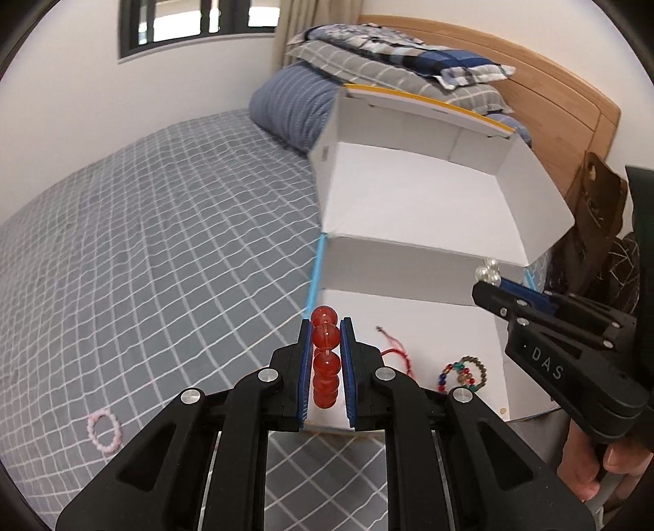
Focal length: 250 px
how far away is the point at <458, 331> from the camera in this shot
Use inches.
The camera is 14.4 in from the point at <458, 331>.

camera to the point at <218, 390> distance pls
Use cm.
Roughly 27.6 cm.

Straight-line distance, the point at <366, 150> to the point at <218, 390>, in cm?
About 45.1 cm apart.

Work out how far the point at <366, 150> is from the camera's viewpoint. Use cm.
I'd say 41.7 cm.

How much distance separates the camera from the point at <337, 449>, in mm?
245 mm or so.

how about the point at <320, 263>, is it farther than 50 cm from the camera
No

